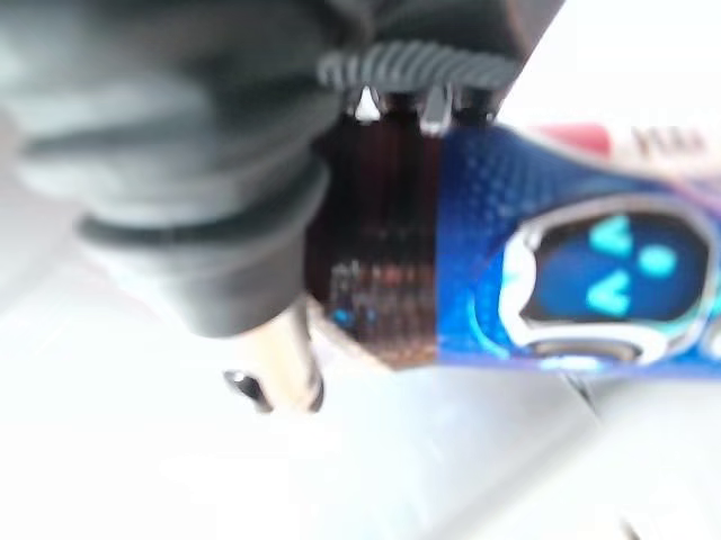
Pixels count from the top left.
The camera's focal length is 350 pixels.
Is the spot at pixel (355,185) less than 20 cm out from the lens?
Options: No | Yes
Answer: Yes
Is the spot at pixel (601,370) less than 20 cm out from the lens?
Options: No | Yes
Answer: Yes
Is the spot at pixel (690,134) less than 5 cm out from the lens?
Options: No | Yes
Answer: No
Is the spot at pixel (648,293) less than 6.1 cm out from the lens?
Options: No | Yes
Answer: No
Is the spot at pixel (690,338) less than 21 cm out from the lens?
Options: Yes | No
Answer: Yes
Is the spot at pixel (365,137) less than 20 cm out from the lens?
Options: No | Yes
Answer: Yes
